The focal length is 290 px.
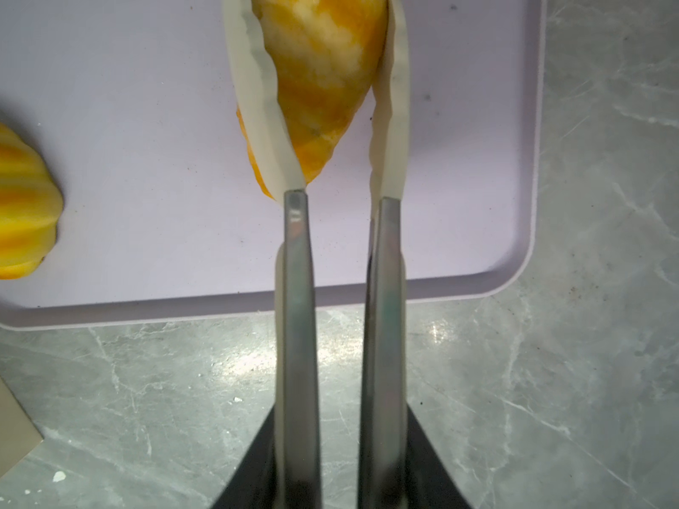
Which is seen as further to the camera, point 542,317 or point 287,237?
point 542,317

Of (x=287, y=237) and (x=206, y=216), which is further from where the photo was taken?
(x=206, y=216)

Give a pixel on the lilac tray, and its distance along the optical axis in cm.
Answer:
(123,145), 18.0 cm

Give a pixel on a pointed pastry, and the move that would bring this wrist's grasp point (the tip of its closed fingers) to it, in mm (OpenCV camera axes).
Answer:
(326,101), offset (-3, -102, 11)

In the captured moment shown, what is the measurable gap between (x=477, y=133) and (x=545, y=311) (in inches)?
4.93

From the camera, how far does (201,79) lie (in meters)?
0.170

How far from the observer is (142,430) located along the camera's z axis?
23.4cm

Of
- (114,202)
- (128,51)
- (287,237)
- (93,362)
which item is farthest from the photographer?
(93,362)

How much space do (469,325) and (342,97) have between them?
0.169 metres

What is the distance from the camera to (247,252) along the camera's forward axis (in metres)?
0.194

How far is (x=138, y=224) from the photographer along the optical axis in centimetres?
19.2

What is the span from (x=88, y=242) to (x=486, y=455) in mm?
330

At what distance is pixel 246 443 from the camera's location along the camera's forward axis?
234 millimetres

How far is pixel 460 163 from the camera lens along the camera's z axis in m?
0.178

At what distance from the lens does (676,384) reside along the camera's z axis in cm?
21.1

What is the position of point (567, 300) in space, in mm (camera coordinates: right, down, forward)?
(158, 30, 199)

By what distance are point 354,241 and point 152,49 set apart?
0.541 feet

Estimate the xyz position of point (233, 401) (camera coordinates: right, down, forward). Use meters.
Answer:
(-0.082, 0.108, 0.225)

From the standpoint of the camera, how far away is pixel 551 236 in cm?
18.9
